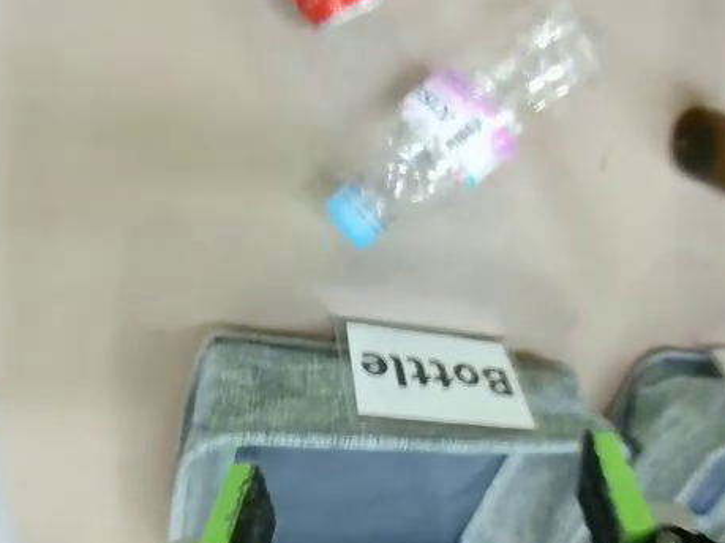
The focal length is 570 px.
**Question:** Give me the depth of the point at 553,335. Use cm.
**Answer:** I'd estimate 39.0 centimetres.

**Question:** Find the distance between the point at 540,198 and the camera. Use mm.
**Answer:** It's about 344 millimetres away.

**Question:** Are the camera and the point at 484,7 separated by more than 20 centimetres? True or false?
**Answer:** true

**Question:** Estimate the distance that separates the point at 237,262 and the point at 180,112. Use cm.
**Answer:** ~9.1 centimetres

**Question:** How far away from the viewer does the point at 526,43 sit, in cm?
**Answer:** Estimated at 26.9 centimetres.

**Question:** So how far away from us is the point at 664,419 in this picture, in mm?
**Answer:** Looks like 375 millimetres.

